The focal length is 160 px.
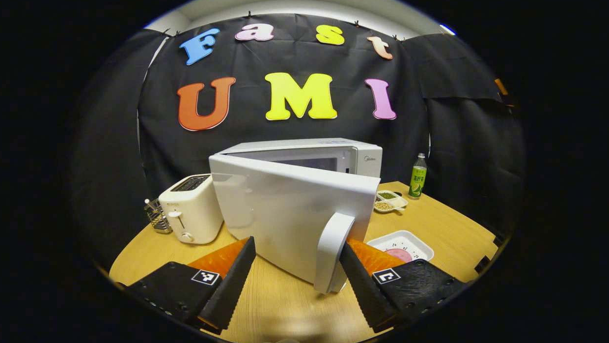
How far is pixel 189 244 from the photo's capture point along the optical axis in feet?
0.924

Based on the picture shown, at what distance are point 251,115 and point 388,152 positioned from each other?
73.8 centimetres

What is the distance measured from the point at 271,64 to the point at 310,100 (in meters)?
0.291

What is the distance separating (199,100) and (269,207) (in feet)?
2.259

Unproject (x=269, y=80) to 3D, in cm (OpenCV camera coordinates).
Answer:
(-15.6, -47.4, 59.3)

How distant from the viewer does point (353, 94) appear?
0.691 m

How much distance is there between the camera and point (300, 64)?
60.3 centimetres

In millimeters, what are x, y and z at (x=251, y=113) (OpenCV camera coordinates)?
(-228, -287, 608)

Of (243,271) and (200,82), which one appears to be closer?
(243,271)

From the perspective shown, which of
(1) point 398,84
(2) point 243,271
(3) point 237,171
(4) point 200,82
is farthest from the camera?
(1) point 398,84

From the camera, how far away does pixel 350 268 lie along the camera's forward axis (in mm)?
95

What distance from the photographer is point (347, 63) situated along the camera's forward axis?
644mm

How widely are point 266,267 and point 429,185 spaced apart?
1.018 m

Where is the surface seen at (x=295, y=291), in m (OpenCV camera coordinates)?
(-0.012, 0.235, 0.196)

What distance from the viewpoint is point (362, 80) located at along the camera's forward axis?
2.231ft

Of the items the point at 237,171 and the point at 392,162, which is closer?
the point at 237,171

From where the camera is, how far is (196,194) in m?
0.279

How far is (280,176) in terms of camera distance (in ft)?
0.524

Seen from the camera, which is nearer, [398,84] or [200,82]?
[200,82]

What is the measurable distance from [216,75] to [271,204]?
748 mm

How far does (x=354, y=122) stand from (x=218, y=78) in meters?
0.704

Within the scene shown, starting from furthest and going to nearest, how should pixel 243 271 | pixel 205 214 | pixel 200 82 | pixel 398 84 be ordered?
1. pixel 398 84
2. pixel 200 82
3. pixel 205 214
4. pixel 243 271

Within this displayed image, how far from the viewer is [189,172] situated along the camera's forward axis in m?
0.571
